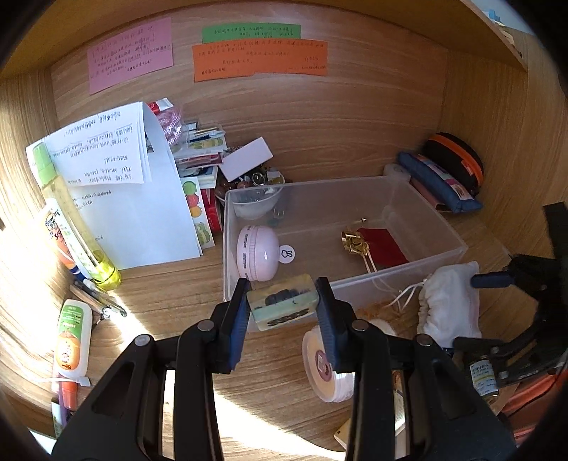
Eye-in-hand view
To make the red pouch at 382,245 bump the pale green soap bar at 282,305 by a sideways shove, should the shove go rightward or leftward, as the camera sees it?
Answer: leftward
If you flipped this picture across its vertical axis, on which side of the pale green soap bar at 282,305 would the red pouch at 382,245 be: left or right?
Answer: left
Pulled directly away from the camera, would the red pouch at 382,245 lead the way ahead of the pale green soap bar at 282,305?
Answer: yes
